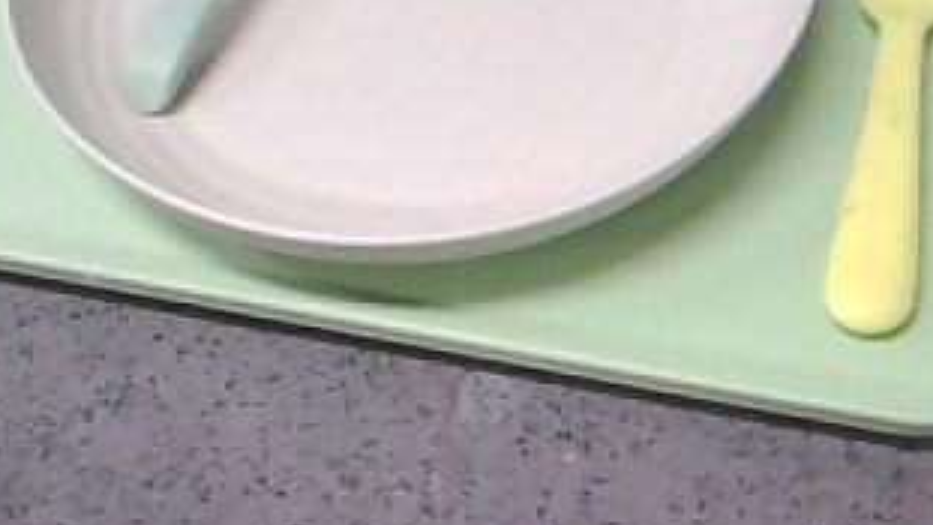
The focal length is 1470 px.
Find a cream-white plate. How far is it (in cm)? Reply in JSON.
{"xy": [511, 37], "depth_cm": 42.5}
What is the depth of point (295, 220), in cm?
39.4
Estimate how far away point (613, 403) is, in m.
0.363
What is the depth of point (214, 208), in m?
0.392
